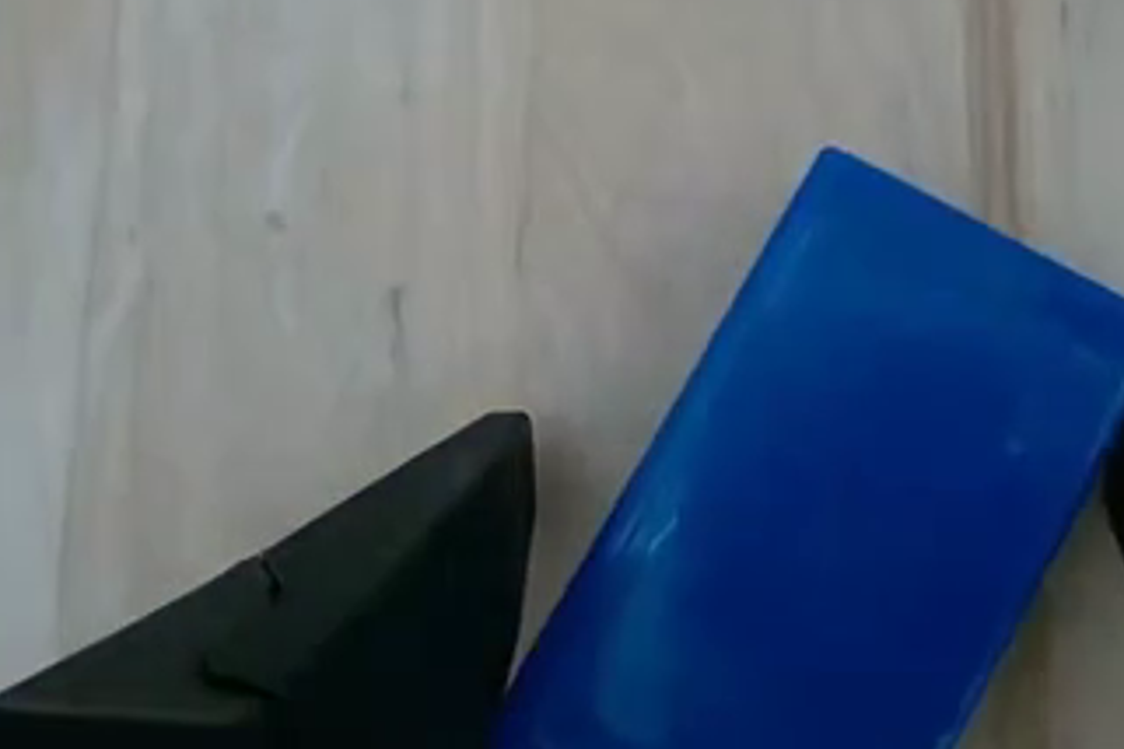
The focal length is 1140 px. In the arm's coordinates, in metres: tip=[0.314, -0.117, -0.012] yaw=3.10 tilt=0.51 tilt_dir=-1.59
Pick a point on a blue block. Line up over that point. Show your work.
Blue block: pixel (772, 642)
Spot straight below the gripper: (821, 448)
Gap right in the image ≈ -0.005 m
Gap up in the image ≈ -0.015 m
Image right, in the arm's axes = (cos(yaw), sin(yaw)) = (cos(3.10), sin(3.10)) = (-0.999, 0.042)
Image up, in the arm's axes = (-sin(yaw), cos(yaw)) = (-0.042, -0.999)
Move = gap right * image right + gap up * image up = -0.005 * (-0.999, 0.042) + (-0.015) * (-0.042, -0.999) = (0.006, 0.015) m
Target = tip + move = (0.314, -0.117) + (0.006, 0.015) = (0.320, -0.102) m
Length of the move = sqrt(0.006^2 + 0.015^2) = 0.016 m
Lined up already (within 0.02 m)? 0.016 < 0.02, so yes
